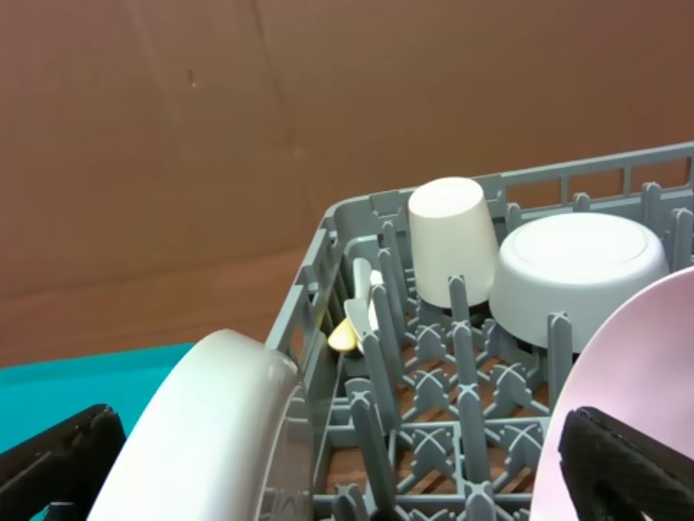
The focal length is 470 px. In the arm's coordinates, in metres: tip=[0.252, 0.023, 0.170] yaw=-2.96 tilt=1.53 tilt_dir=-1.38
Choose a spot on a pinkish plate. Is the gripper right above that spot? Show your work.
Pinkish plate: pixel (690, 368)
Spot straight below the gripper: below the image
Offset right in the image ≈ 0.101 m
Offset up in the image ≈ 0.047 m
Image right, in the arm's axes = (cos(yaw), sin(yaw)) = (cos(-2.96), sin(-2.96)) = (-0.984, -0.181)
Image up, in the arm's axes = (-sin(yaw), cos(yaw)) = (0.181, -0.984)
Move = offset right × image right + offset up × image up = 0.101 × (-0.984, -0.181) + 0.047 × (0.181, -0.984) = (-0.091, -0.065) m
Goal = tip + move = (0.252, 0.023) + (-0.091, -0.065) = (0.161, -0.042) m
Distance to move = √((-0.091)² + (-0.065)²) = 0.112 m
Lined up (within 0.02 m)? 0.112 ≥ 0.02, so no
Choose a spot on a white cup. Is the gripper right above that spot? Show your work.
White cup: pixel (453, 236)
Spot straight below the gripper: below the image
Offset right in the image ≈ 0.061 m
Offset up in the image ≈ 0.242 m
Image right, in the arm's axes = (cos(yaw), sin(yaw)) = (cos(-2.96), sin(-2.96)) = (-0.984, -0.181)
Image up, in the arm's axes = (-sin(yaw), cos(yaw)) = (0.181, -0.984)
Move = offset right × image right + offset up × image up = 0.061 × (-0.984, -0.181) + 0.242 × (0.181, -0.984) = (-0.016, -0.249) m
Goal = tip + move = (0.252, 0.023) + (-0.016, -0.249) = (0.236, -0.226) m
Distance to move = √((-0.016)² + (-0.249)²) = 0.250 m
Lined up (within 0.02 m)? 0.250 ≥ 0.02, so no
